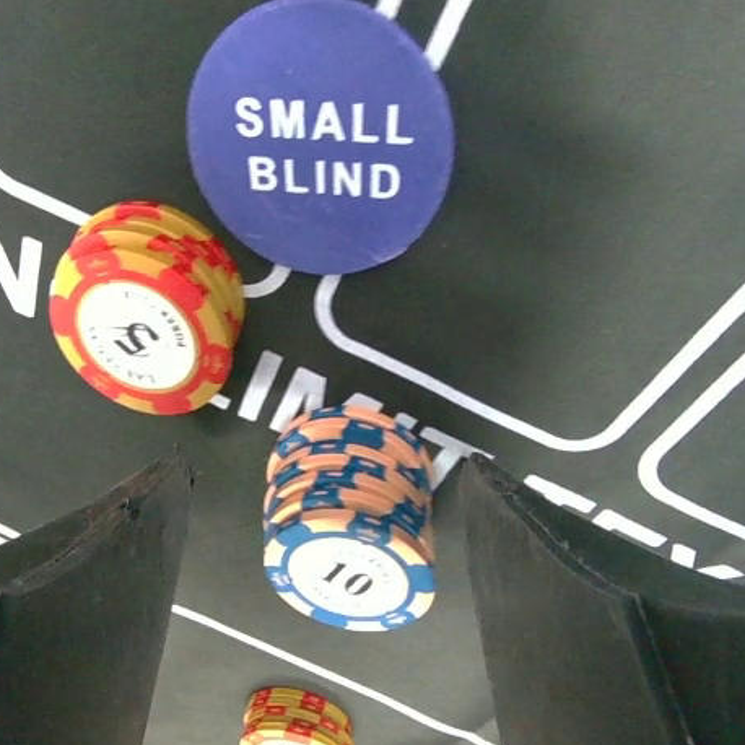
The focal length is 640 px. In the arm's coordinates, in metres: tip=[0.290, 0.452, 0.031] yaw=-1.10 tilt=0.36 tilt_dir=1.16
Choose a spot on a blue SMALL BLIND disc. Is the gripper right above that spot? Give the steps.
Blue SMALL BLIND disc: pixel (321, 134)
Going straight down, the gripper lands at: (323, 468)
Gap right in the image ~ -0.001 m
Gap up in the image ~ 0.073 m
Image right, in the arm's axes = (cos(yaw), sin(yaw)) = (cos(-1.10), sin(-1.10)) = (0.454, -0.891)
Image up, in the arm's axes = (-sin(yaw), cos(yaw)) = (0.891, 0.454)
Move = gap right * image right + gap up * image up = -0.001 * (0.454, -0.891) + 0.073 * (0.891, 0.454) = (0.065, 0.034) m
Target = tip + move = (0.290, 0.452) + (0.065, 0.034) = (0.355, 0.486) m
Length of the move = sqrt(0.065**2 + 0.034**2) = 0.073 m
Lined up (within 0.02 m)? 0.073 >= 0.02, so no
